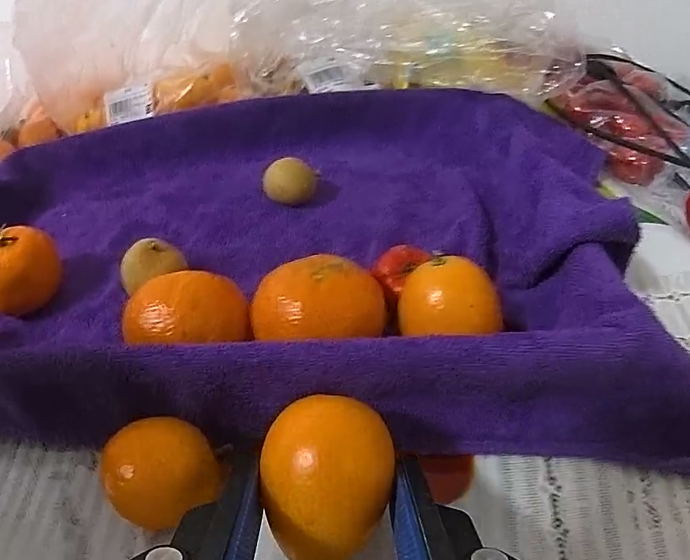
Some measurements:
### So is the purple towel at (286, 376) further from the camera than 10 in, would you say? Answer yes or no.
no

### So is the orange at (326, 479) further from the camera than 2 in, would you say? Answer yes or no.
yes

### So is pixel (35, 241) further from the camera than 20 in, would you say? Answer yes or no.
no

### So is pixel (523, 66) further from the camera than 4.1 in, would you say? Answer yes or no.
yes

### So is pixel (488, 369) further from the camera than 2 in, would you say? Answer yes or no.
yes

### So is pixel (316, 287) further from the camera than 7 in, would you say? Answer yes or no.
no

